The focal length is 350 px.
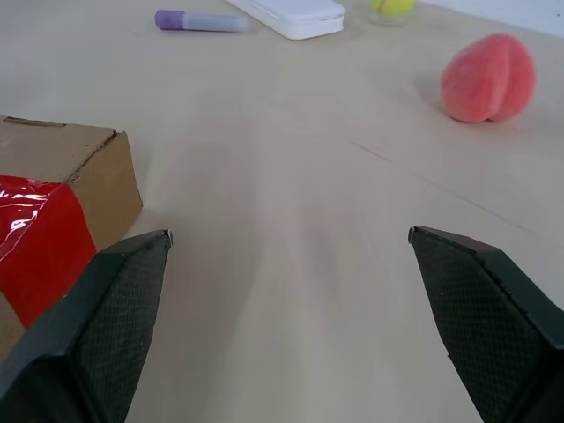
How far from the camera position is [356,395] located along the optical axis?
137 millimetres

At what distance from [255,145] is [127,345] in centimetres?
20.6

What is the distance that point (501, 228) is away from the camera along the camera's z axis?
205 mm

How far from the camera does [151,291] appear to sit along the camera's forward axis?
8.5 cm

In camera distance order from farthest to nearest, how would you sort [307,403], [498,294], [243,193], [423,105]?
[423,105] > [243,193] > [307,403] > [498,294]

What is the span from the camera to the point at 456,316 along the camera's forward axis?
7.8 cm

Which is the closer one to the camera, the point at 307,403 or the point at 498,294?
the point at 498,294

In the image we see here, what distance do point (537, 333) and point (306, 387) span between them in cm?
10.4

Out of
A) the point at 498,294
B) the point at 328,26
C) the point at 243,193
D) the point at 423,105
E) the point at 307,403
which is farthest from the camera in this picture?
the point at 328,26

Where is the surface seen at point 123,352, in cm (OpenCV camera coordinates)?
(-3.0, 2.8, 6.8)

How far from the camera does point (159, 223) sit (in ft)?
0.676

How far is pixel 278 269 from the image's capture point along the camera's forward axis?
183 mm

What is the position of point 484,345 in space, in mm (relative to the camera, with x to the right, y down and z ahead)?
(41, 27, 69)

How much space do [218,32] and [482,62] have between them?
11.65 inches

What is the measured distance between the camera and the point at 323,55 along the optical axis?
1.255 ft

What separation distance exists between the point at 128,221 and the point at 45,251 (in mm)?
66

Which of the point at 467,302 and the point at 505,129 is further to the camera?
the point at 505,129

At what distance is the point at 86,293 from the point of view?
6.2 cm

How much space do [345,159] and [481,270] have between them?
7.45 inches

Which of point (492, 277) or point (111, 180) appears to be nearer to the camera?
point (492, 277)

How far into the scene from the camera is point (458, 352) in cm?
7.7

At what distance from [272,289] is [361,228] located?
0.216ft

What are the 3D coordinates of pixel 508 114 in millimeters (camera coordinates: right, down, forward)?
(188, -79, 280)
